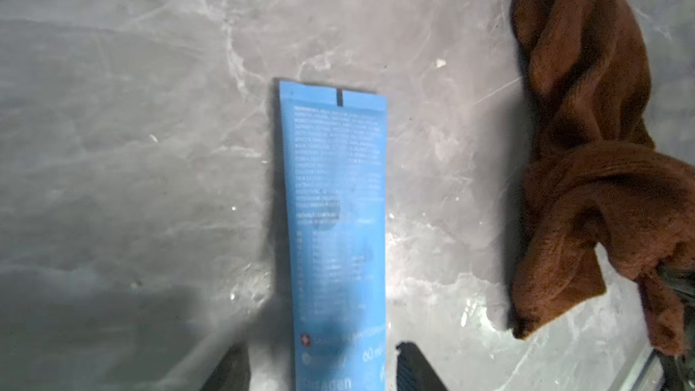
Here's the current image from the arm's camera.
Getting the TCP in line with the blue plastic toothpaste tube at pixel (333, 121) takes 0.0 centimetres to the right and 4.9 centimetres up.
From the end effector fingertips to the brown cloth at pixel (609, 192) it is 13.8 centimetres.
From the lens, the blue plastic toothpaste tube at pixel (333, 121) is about 11.8 centimetres away.
